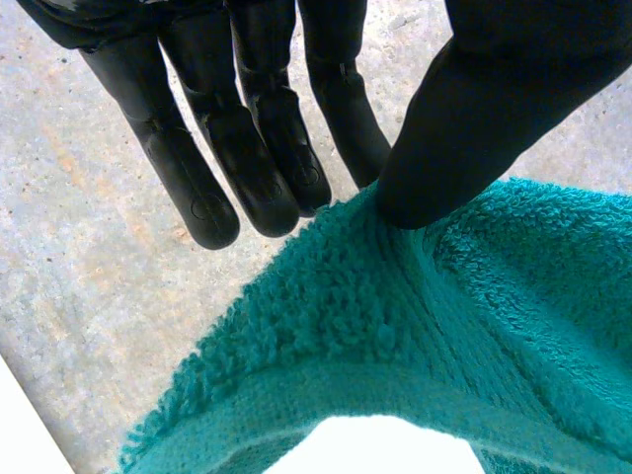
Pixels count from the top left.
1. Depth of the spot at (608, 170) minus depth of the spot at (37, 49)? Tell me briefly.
212 mm.
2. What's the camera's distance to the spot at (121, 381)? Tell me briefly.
About 622 mm from the camera.
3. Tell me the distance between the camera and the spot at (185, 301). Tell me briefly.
Estimated at 647 mm.
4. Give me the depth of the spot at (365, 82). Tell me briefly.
Around 730 mm.
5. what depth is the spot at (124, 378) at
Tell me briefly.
Roughly 624 mm.
